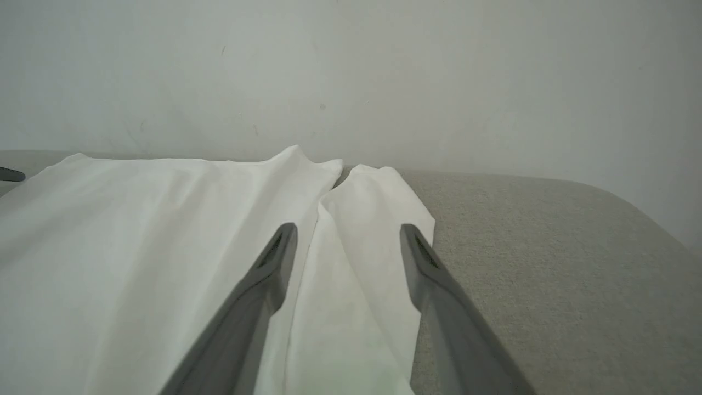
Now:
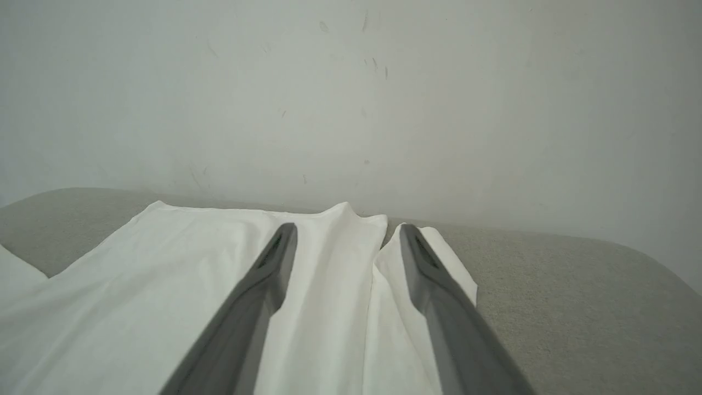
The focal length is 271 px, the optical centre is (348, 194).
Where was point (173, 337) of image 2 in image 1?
[67, 290]
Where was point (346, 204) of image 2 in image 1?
[297, 147]
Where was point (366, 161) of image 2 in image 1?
[323, 106]
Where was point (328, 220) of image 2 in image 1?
[274, 164]
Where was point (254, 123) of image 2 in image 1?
[192, 65]
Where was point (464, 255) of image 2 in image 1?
[424, 194]
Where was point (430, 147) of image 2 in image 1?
[391, 87]
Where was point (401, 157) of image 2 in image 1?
[360, 100]
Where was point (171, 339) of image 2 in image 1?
[65, 292]
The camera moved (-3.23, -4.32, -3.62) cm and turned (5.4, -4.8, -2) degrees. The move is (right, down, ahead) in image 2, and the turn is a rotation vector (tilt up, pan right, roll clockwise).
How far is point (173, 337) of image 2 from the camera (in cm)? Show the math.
In image 1: (67, 290)
Lens distortion: too large to triangulate
Estimated depth ≈ 21.8 cm
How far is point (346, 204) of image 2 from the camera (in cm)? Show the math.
In image 1: (297, 147)
Lens distortion: small
Corrected for the turn = (297, 147) rotated by (-5.4, 4.8, 2) degrees = (322, 172)
Shift in y = 172 - 204 = -32 px
Pixels from centre = 172 - 194 = -22 px
Depth = (focal length × move down - pixels from centre × move ahead) / shift = (271 × (-4.32) - (-22) × (-3.62)) / (-32) = (-1170.72 - 79.64) / (-32) = -1250.36 / (-32) = 39.1 cm
